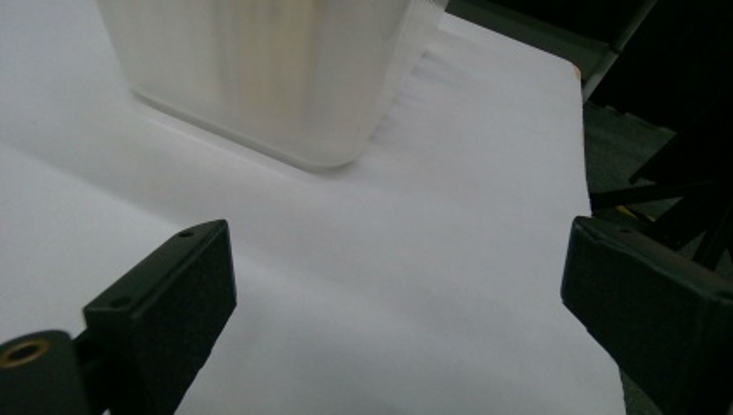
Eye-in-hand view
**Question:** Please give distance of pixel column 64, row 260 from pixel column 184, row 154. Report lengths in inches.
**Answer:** It's about 2.7 inches.

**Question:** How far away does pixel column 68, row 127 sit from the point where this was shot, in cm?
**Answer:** That's 17.6 centimeters.

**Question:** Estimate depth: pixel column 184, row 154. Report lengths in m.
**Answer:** The depth is 0.182 meters.

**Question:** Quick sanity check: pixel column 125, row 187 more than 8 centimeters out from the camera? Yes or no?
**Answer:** Yes.

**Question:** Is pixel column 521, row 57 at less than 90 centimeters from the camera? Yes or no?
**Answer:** Yes.

